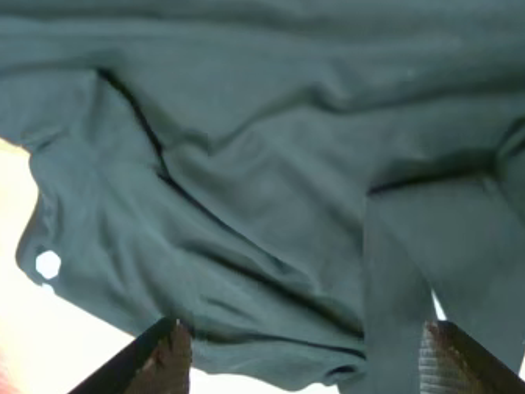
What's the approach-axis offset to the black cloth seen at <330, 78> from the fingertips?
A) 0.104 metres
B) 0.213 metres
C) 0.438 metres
B
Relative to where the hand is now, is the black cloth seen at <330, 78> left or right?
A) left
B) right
B
